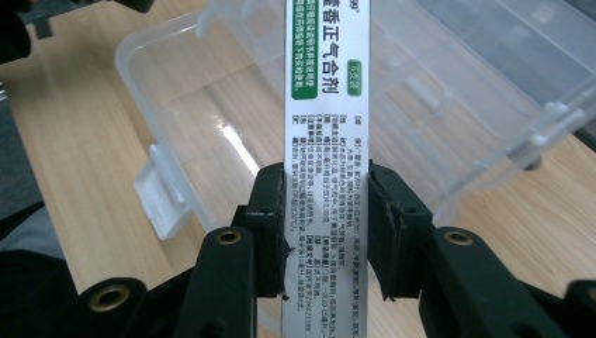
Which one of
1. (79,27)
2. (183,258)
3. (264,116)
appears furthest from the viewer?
(79,27)

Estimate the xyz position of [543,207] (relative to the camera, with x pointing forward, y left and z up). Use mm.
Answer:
(362, -294, -47)

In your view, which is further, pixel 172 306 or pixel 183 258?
pixel 183 258

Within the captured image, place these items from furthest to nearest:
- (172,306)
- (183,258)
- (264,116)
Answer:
(264,116) → (183,258) → (172,306)

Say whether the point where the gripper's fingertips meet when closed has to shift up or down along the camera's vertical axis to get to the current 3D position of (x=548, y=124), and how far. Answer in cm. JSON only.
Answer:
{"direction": "up", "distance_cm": 3.3}

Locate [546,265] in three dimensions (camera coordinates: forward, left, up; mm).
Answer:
(331, -271, -106)

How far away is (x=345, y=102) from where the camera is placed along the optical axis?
9.9cm

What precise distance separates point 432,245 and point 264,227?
0.040 metres

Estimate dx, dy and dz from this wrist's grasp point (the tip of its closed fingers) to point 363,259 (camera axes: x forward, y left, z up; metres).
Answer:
(-0.017, -0.012, -0.022)

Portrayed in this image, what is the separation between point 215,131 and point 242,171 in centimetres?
6.6

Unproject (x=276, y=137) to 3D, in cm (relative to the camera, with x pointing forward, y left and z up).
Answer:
(38.4, 2.7, 3.9)

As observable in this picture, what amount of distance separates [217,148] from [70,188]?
0.545 feet

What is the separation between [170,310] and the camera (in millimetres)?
66

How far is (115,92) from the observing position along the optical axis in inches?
15.84

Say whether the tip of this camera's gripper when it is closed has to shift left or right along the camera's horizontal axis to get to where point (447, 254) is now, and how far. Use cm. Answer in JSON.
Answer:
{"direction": "right", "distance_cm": 2.3}

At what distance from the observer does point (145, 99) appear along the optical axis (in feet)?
0.967

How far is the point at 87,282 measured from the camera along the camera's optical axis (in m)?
0.298

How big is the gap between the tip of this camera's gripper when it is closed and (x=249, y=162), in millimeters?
263

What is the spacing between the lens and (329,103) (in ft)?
0.327

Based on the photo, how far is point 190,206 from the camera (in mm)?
245

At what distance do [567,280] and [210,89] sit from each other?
47.3 centimetres

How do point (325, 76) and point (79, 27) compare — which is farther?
point (79, 27)

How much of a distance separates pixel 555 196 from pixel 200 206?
412 millimetres

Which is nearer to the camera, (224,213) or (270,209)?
(270,209)

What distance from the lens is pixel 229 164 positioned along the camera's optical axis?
36.4cm

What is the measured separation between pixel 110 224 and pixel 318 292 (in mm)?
310

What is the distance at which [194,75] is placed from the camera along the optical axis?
42.2 cm
